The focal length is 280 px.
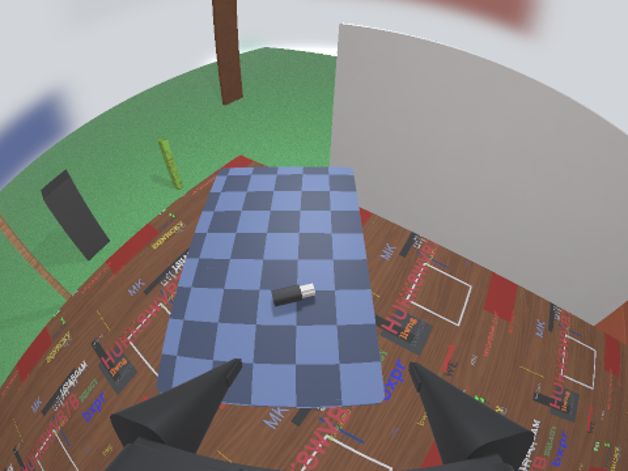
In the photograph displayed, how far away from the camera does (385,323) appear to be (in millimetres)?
279

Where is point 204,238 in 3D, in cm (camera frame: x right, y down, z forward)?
(-14.7, 0.4, 35.7)

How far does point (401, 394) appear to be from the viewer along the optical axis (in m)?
0.228

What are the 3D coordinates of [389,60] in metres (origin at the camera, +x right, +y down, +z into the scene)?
(0.160, -0.394, 0.524)

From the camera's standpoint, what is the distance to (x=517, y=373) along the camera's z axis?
225 millimetres

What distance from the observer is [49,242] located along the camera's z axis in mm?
1485

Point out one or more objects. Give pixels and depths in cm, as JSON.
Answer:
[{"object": "plug", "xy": [292, 293], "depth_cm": 29.0}]

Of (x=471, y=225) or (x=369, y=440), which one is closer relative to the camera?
(x=369, y=440)

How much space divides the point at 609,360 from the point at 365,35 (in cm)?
77.1

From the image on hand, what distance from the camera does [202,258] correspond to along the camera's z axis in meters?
0.336

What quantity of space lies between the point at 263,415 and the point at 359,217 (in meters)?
0.275

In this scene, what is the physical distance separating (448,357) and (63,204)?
179.7 cm

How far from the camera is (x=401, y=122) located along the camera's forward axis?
2.010 feet

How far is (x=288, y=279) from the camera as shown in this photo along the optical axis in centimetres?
31.7

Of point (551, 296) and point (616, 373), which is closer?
point (616, 373)

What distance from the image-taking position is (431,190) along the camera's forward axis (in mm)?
684

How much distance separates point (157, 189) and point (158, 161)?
15.97 inches

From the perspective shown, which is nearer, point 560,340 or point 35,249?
point 560,340
